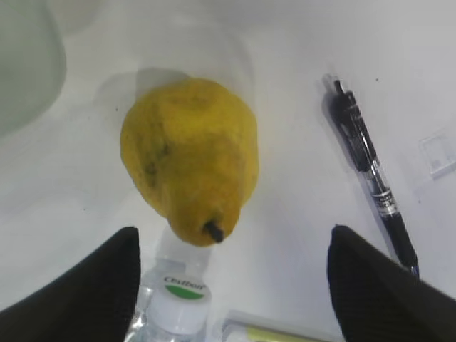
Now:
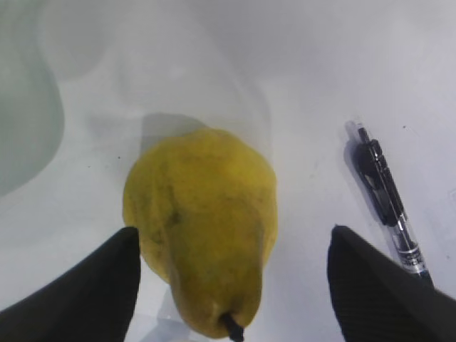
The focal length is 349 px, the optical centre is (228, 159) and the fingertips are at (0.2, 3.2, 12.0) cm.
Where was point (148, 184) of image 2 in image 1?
[141, 124]
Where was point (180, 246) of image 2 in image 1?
[170, 172]
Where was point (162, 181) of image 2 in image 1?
[154, 119]
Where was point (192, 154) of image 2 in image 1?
[180, 96]
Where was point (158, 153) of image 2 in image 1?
[150, 96]
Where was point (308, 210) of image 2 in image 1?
[289, 157]
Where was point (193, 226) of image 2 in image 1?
[181, 155]
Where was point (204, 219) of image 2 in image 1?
[190, 149]
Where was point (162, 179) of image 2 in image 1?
[153, 117]
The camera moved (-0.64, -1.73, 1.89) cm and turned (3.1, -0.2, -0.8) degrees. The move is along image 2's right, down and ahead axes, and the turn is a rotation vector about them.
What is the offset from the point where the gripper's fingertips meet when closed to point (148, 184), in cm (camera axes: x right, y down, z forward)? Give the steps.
Same point in image 1: (141, 124)
Lens distortion: small
With the camera's turn undone = (141, 124) rotated by (-3.1, 0.2, 0.8) degrees = (143, 142)
Disparity in y = 142 - 184 = -42 px
Pixels from centre = 142 - 159 = -17 px
Depth = (focal length * move down - pixels from centre * move ahead) / disparity = (349 * (-1.73) - (-17) * 1.89) / (-42) = (-603.77 - (-32.13)) / (-42) = -571.64 / (-42) = 13.6 cm
Right of the camera = (x - centre x) * depth / focal length = (148 - 228) * 13.6 / 349 = -3.1 cm
Down from the camera = (y - centre y) * depth / focal length = (184 - 159) * 13.6 / 349 = 1.0 cm
Offset = (right, down, depth) - fingertips = (-3.1, 1.0, 13.6) - (0.2, 3.2, 12.0) = (-3.3, -2.2, 1.6) cm
Would the fingertips close on that exact spot? no
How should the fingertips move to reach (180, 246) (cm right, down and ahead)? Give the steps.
Same point in image 1: (170, 172)
Lens distortion: small
With the camera's turn undone = (170, 172) rotated by (-3.1, 0.2, 0.8) degrees = (171, 190)
Disparity in y = 190 - 246 = -56 px
Pixels from centre = 190 - 159 = 31 px
Depth = (focal length * move down - pixels from centre * move ahead) / disparity = (349 * (-1.73) - 31 * 1.89) / (-56) = (-603.77 - 58.59) / (-56) = -662.36 / (-56) = 11.8 cm
Right of the camera = (x - centre x) * depth / focal length = (180 - 228) * 11.8 / 349 = -1.6 cm
Down from the camera = (y - centre y) * depth / focal length = (246 - 159) * 11.8 / 349 = 2.9 cm
Offset = (right, down, depth) - fingertips = (-1.6, 2.9, 11.8) - (0.2, 3.2, 12.0) = (-1.8, -0.3, -0.2) cm
Would the fingertips close on that exact spot? yes
